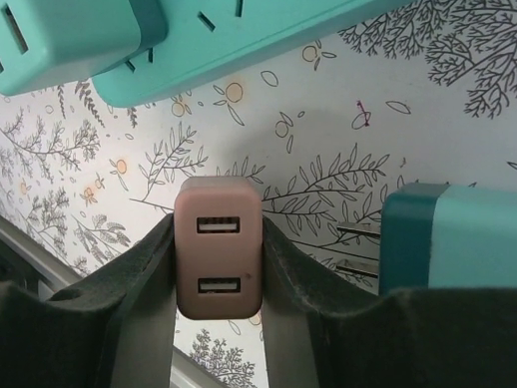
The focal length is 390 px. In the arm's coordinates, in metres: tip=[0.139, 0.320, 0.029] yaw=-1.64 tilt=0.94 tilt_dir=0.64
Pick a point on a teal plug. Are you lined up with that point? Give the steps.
Teal plug: at (52, 25)
Spot straight below the gripper: (251, 214)
Error right in the image ≈ -0.009 m
Error up in the image ≈ 0.067 m
Image right, in the arm's axes = (cos(yaw), sin(yaw)) = (cos(-1.64), sin(-1.64)) = (-0.069, -0.998)
Image up, in the arm's axes = (-sin(yaw), cos(yaw)) = (0.998, -0.069)
Move = error right · image right + error up · image up = -0.009 · (-0.069, -0.998) + 0.067 · (0.998, -0.069) = (0.067, 0.004) m
Goal = tip + move = (0.139, 0.320) + (0.067, 0.004) = (0.206, 0.324) m
Length of the move = √(0.067² + 0.004²) = 0.067 m
Lined up (within 0.02 m)? 0.067 ≥ 0.02, so no
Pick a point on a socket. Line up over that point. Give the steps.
Socket: at (243, 0)
Spot straight below the gripper: (251, 214)
Error right in the image ≈ 0.021 m (measured in the arm's xy plane; from this camera angle, the point appears left of the landing spot)
Error up in the image ≈ 0.076 m
Image right, in the arm's axes = (cos(yaw), sin(yaw)) = (cos(-1.64), sin(-1.64)) = (-0.069, -0.998)
Image up, in the arm's axes = (-sin(yaw), cos(yaw)) = (0.998, -0.069)
Move = error right · image right + error up · image up = 0.021 · (-0.069, -0.998) + 0.076 · (0.998, -0.069) = (0.074, -0.026) m
Goal = tip + move = (0.139, 0.320) + (0.074, -0.026) = (0.213, 0.294) m
Length of the move = √(0.074² + (-0.026)²) = 0.078 m
Already lined up (within 0.02 m)? 0.078 ≥ 0.02, so no
